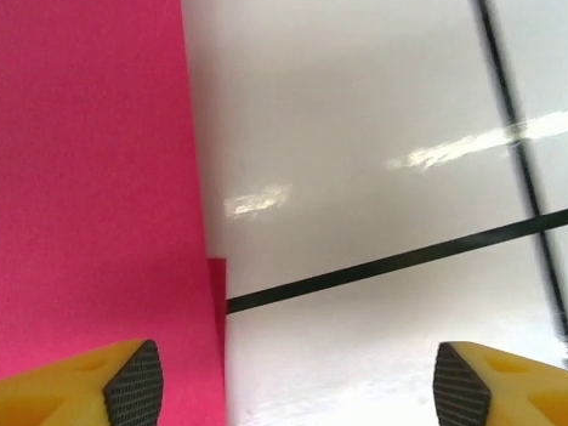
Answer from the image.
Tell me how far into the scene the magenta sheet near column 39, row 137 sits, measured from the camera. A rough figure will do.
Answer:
The distance from the camera to the magenta sheet near column 39, row 137 is 5 inches.
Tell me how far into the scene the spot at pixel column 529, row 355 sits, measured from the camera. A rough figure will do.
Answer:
The distance from the camera to the spot at pixel column 529, row 355 is 5 inches.
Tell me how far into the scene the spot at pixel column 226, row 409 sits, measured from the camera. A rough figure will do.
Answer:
The distance from the camera to the spot at pixel column 226, row 409 is 5 inches.
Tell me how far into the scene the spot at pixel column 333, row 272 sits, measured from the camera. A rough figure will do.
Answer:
The distance from the camera to the spot at pixel column 333, row 272 is 5 inches.
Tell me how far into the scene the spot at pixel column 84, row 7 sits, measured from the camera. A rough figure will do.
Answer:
The distance from the camera to the spot at pixel column 84, row 7 is 5 inches.
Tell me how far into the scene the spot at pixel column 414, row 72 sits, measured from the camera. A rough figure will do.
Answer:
The distance from the camera to the spot at pixel column 414, row 72 is 5 inches.
